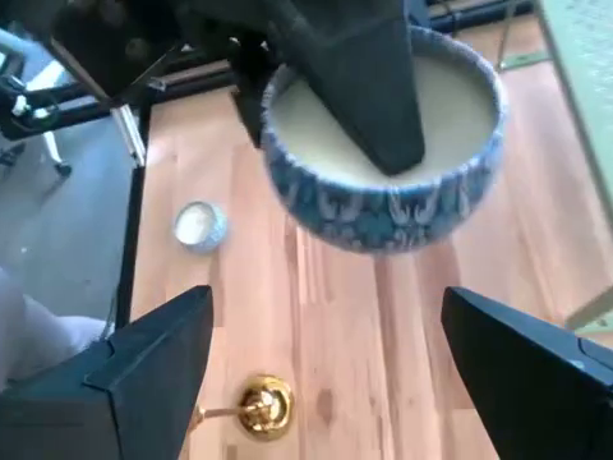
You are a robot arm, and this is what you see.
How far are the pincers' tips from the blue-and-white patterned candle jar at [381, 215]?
2.7 cm.
